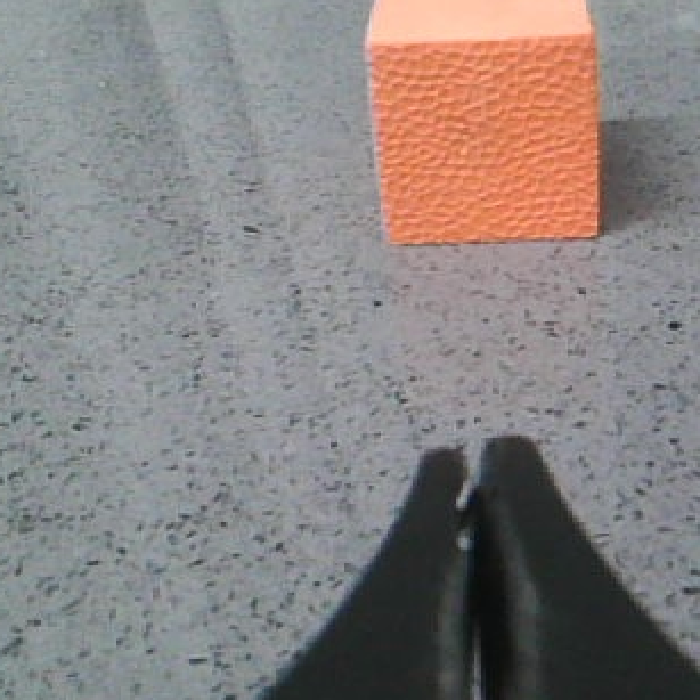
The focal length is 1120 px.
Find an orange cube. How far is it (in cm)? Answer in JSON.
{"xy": [484, 128], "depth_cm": 29.3}
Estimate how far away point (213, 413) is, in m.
0.25
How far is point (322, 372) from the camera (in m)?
0.26
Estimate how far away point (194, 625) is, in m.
0.20
